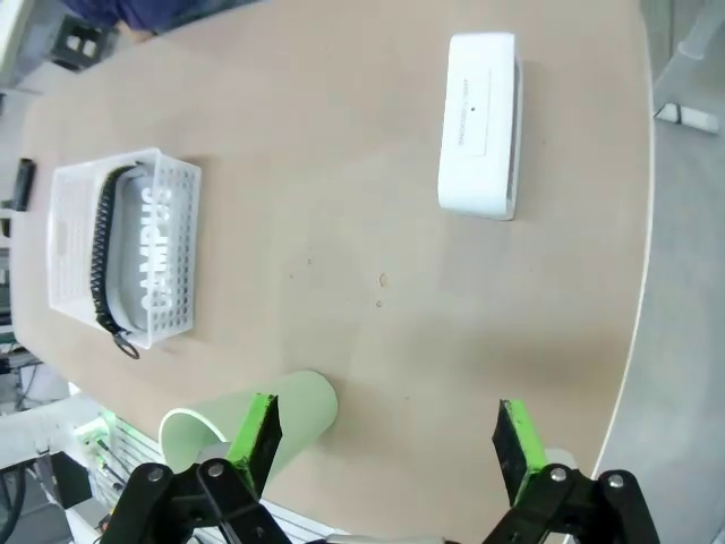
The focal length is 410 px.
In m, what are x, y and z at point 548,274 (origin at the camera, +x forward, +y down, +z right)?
(0.305, -0.006, 0.148)

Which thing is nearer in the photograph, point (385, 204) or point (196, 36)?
point (385, 204)

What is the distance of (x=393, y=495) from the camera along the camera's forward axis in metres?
0.371

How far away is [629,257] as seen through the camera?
0.278 m

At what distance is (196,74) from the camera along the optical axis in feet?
1.467

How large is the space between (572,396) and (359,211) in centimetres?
24.7

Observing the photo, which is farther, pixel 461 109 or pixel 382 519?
pixel 382 519

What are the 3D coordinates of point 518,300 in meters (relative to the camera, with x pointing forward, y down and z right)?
(0.317, 0.015, 0.126)

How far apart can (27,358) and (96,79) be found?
6.257 feet

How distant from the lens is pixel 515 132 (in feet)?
0.904

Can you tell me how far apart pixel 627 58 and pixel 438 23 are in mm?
175

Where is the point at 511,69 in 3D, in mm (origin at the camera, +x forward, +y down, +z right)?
(239, -143, 100)

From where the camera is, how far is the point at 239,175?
0.422 m

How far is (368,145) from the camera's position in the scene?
14.22 inches

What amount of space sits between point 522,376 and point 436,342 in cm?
8.0

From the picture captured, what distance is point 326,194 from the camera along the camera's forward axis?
0.381 m

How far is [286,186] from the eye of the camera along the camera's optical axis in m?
0.399

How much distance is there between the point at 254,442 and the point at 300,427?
0.692 ft

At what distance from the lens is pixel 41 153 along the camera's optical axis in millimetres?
648

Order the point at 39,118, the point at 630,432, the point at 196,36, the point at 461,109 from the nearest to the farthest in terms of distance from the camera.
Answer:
the point at 461,109, the point at 196,36, the point at 39,118, the point at 630,432

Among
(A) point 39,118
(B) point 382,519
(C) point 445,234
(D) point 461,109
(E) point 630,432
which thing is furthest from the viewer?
(E) point 630,432

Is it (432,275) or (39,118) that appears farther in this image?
(39,118)

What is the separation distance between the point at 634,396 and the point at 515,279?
1022 millimetres
